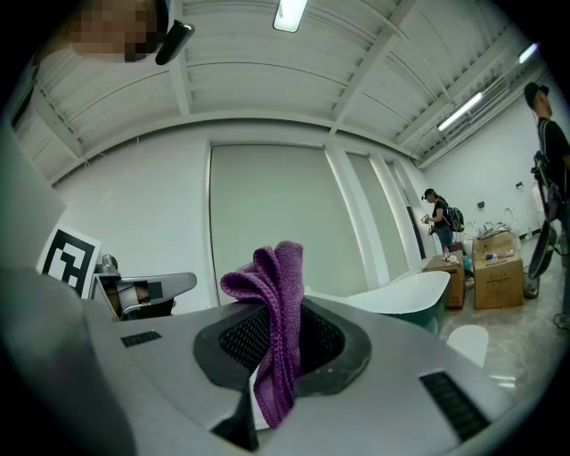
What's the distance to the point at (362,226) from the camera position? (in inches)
55.9
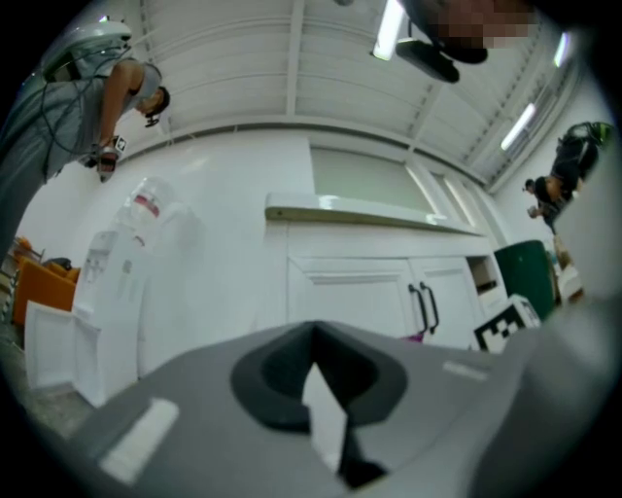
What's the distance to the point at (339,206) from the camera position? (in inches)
12.4
